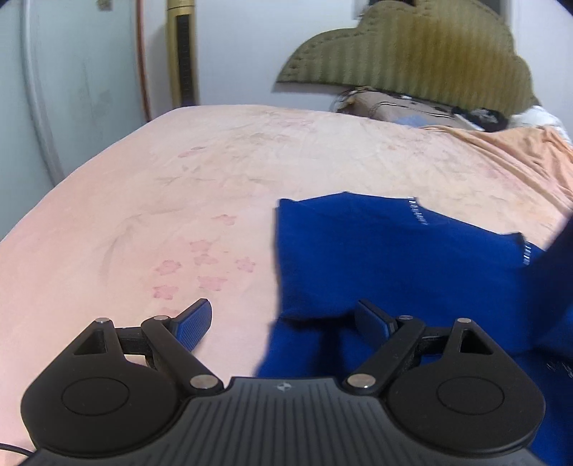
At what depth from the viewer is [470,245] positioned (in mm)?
250

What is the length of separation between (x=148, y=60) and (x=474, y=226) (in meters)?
1.56

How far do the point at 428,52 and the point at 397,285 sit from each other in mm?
1500

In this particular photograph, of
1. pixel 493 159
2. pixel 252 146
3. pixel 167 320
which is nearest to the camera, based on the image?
pixel 167 320

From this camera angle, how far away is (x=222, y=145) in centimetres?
42.8

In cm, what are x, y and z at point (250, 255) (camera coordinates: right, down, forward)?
(-3.0, 1.4, 24.0)

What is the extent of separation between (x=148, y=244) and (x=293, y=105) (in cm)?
129.6

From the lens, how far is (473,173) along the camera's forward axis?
0.42 metres

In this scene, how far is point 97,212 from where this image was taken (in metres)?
0.28

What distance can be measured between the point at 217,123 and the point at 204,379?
55.8 cm

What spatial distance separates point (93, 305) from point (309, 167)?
320 millimetres

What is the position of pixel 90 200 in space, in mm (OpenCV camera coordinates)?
(-266, -53, 299)

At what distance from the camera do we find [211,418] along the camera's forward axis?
0.05 m

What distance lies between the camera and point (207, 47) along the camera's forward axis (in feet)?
3.53

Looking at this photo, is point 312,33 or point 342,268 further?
point 312,33

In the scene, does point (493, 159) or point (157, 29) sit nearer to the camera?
point (493, 159)

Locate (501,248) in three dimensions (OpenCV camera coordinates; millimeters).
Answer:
(268, 12, 250)

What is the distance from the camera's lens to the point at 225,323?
18.6 cm

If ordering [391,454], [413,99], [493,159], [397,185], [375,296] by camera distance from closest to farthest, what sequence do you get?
[391,454] < [375,296] < [397,185] < [493,159] < [413,99]

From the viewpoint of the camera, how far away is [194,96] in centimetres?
104.6

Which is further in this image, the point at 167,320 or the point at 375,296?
the point at 375,296

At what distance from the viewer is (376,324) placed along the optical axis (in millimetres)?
111

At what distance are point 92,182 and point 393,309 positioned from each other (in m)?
0.43
